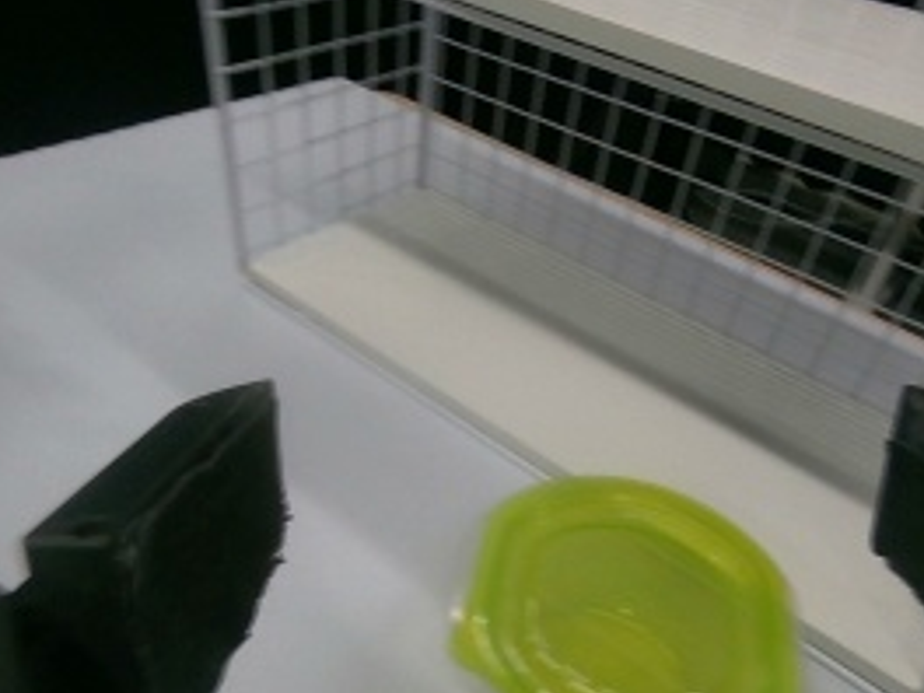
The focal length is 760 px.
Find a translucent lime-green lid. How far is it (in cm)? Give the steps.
Position in the image: (621, 631)
Endpoints: (474, 573), (801, 678)
Span in the image = sqrt((801 - 474)**2 + (678 - 573)**2) = 343 px
Actual span ~ 10.3 cm
Distance = focal length * actual span / span in the image = 760 * 10.3 / 343 = 22.8 cm
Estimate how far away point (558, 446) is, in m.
0.357
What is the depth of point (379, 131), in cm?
62.3
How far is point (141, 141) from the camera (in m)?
0.571
